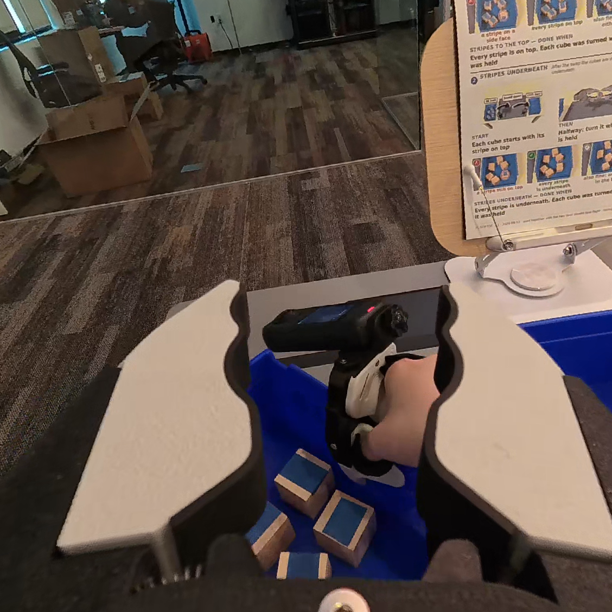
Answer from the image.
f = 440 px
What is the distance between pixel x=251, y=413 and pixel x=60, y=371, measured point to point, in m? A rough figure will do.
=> That's roughly 1.94 m.
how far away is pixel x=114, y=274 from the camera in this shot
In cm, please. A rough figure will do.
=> Somewhere near 228 cm.
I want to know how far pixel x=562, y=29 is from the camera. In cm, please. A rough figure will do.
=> It's roughly 40 cm from the lens.
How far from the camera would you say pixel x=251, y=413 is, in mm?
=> 82 mm.
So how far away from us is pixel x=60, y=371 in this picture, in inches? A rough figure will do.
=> Pixel x=60, y=371 sits about 70 in away.
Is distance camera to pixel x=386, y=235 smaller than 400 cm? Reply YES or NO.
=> YES
